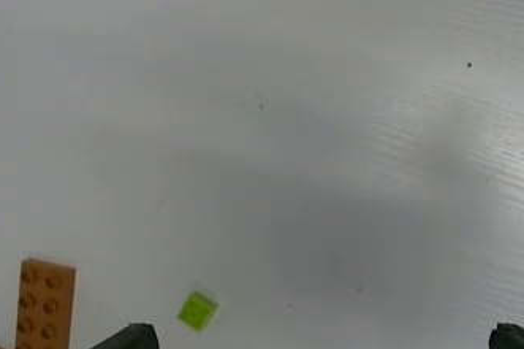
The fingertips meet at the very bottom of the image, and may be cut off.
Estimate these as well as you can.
How far across, left or right, is the orange-brown brick at (45,284) from the jaws? Reply in plain English.

Roughly 16.7 centimetres to the left.

How far does the smaller green brick at (200,308) sit to either side of the jaws? Reply in plain English.

7.2 centimetres to the left, more or less.

Advance the TCP 7 centimetres along its approach direction: would it remain short of the smaller green brick at (200,308)? Yes or no?

yes

Robot, how far forward along the approach axis is the orange-brown brick at (45,284) from your fingertips? Reply in plain English.

14.5 centimetres.

